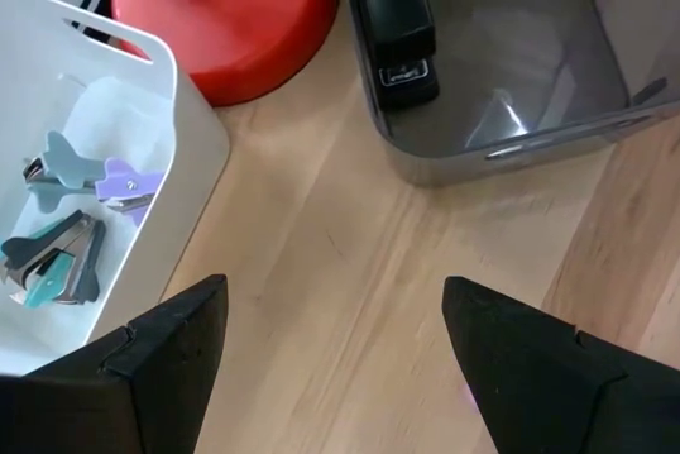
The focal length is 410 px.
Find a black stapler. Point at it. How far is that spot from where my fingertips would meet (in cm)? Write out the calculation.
Where the fingertips would meet: pixel (339, 302), depth ≈ 11.0 cm
Black stapler: pixel (397, 25), depth ≈ 19.4 cm
Forward = object depth − fingertip depth = 19.4 − 11.0 = 8.4 cm
Right of the fingertips ≈ 3.6 cm
Down from the fingertips ≈ -11.7 cm
Distance = √(forward² + right² + down²) = √(8.4² + 3.6² + (-11.7)²) = 14.8 cm
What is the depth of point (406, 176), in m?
0.228
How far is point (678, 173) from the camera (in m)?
0.200
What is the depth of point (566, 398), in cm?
6.5
